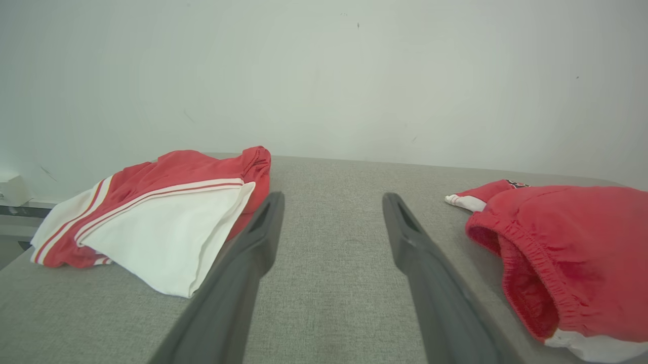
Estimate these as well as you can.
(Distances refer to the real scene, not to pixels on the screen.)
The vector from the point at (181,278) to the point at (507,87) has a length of 75 cm.
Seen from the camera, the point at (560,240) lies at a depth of 20 cm.
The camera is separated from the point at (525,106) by 62 cm.
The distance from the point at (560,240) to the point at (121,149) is 87 cm.
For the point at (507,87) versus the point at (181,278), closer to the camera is the point at (181,278).
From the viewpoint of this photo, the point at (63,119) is 61 cm away.
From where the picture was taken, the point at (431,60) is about 57 cm away.
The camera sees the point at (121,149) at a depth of 65 cm.
